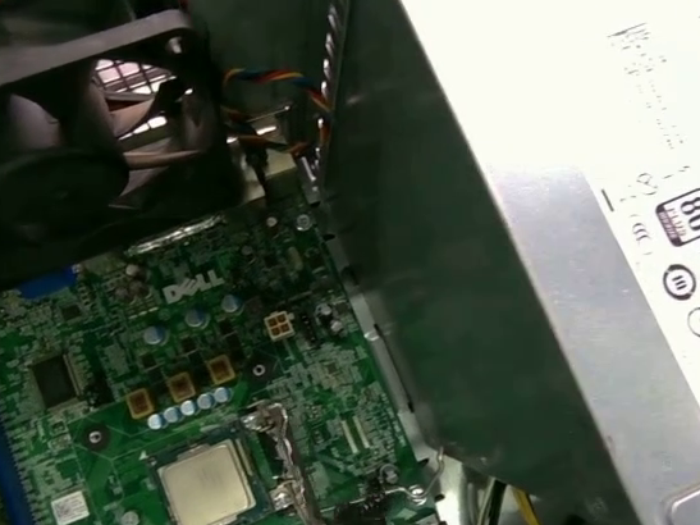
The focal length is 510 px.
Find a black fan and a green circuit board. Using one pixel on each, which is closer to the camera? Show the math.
Black fan: pixel (35, 186), depth: about 12.5 cm
Green circuit board: pixel (230, 310), depth: about 22.0 cm
Compare the depths: 12.5 < 22.0
Answer: black fan
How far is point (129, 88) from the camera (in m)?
0.154
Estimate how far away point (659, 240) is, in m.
0.094
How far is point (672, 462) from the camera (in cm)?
8.8
